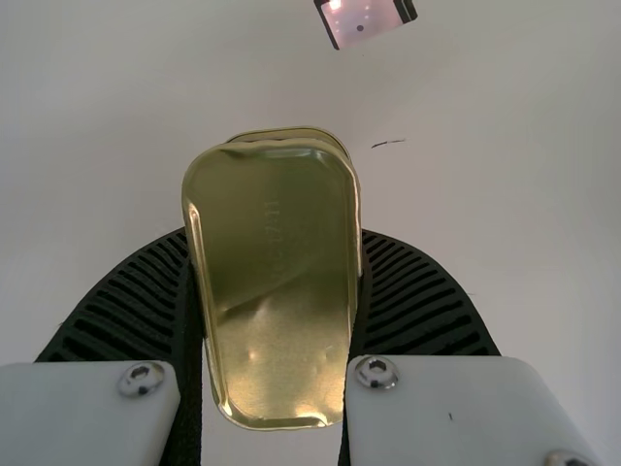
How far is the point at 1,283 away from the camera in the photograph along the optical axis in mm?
248

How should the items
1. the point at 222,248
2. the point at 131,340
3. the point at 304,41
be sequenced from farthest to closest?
the point at 304,41 > the point at 222,248 > the point at 131,340

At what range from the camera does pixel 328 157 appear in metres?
0.10

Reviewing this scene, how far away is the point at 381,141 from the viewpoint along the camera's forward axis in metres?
0.25

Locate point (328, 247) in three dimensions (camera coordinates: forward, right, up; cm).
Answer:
(10.5, 0.5, -0.6)

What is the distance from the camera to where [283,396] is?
4.55 inches

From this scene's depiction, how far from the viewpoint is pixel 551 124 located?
251 millimetres

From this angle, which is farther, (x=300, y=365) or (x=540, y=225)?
(x=540, y=225)

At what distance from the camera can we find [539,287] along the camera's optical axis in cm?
25.0

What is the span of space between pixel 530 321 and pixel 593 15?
210 millimetres

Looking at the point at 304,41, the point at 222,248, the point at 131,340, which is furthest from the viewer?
the point at 304,41

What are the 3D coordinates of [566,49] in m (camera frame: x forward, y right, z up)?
(0.252, 0.172, 0.119)

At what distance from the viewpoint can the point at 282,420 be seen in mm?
117

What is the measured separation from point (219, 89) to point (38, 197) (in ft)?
0.46

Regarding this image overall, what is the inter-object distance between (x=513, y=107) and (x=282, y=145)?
0.22 m

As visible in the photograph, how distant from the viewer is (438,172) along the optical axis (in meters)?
0.25

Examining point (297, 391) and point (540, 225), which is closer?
point (297, 391)

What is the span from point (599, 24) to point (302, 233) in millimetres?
281

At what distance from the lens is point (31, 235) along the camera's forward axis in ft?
0.81

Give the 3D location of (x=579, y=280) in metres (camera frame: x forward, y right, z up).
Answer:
(0.251, 0.180, -0.036)

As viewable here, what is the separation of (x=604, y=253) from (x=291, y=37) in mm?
254

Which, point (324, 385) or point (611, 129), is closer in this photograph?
point (324, 385)

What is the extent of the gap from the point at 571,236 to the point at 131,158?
11.72 inches
